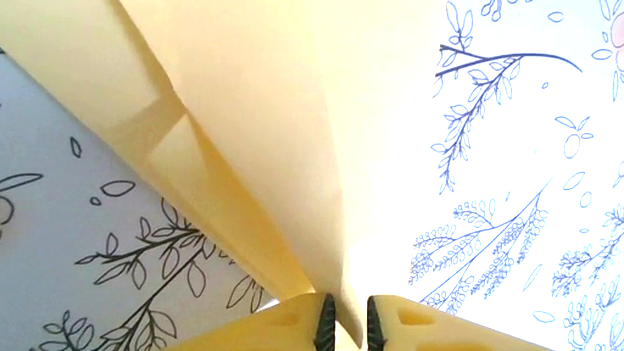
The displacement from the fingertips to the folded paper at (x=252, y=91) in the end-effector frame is 19 mm to the left, 41 mm up and 16 mm forward.
